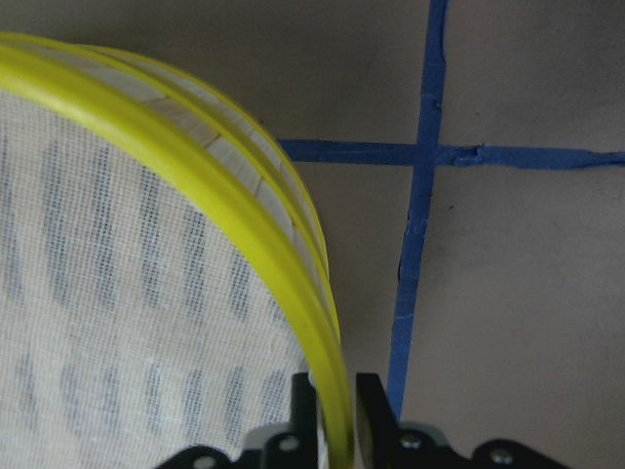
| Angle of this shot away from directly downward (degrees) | 19 deg |
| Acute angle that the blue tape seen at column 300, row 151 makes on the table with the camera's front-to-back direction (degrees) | 84 deg |
